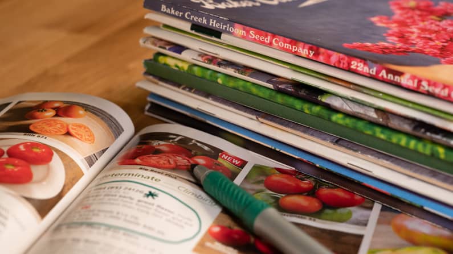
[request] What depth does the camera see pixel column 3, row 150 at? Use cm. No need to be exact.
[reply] 34
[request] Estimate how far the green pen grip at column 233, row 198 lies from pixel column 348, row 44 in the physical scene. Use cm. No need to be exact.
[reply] 9
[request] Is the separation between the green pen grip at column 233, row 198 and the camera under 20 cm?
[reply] no
